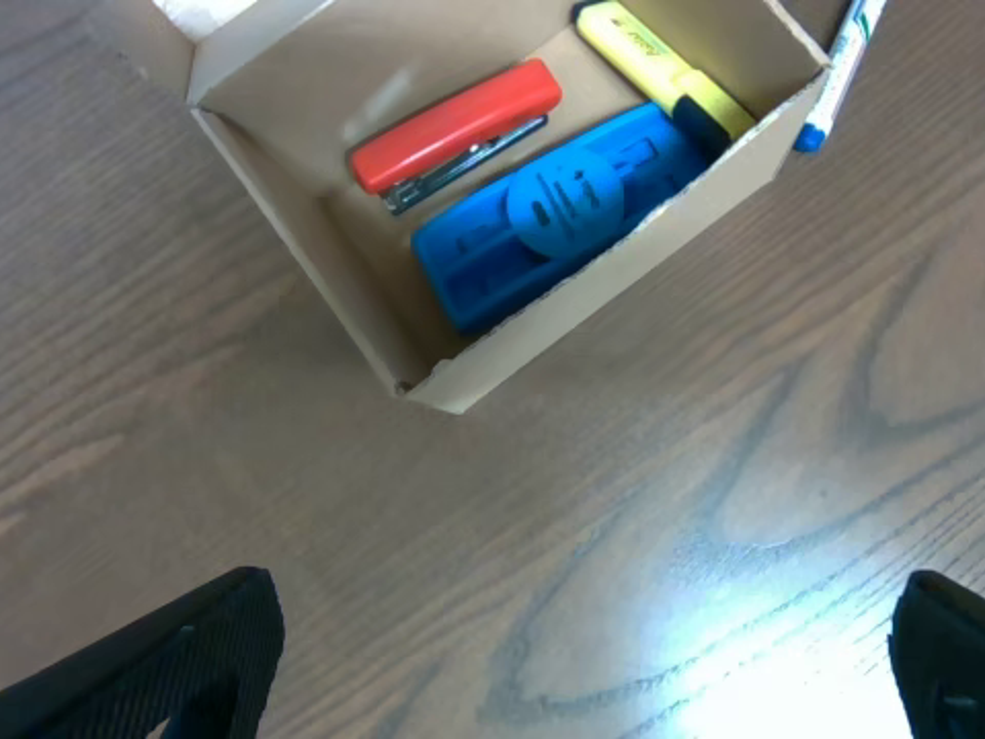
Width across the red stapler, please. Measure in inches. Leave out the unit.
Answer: 1.3
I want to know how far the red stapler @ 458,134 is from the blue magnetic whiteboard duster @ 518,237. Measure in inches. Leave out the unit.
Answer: 2.1
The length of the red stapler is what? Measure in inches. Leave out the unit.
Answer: 4.0
